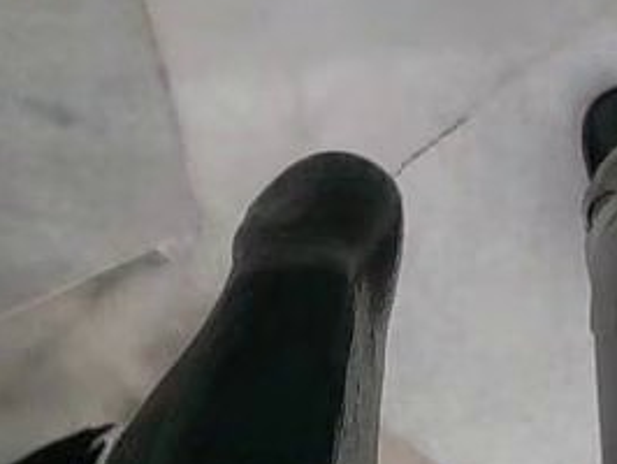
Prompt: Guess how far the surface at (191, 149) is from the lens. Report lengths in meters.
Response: About 0.646 meters

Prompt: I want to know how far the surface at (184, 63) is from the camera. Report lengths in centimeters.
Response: About 63.6 centimeters

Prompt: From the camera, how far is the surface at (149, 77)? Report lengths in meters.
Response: About 0.645 meters

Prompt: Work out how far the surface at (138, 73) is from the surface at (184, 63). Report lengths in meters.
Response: About 0.033 meters

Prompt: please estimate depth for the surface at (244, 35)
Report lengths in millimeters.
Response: About 620 millimeters

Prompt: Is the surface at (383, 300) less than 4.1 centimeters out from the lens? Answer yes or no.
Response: No

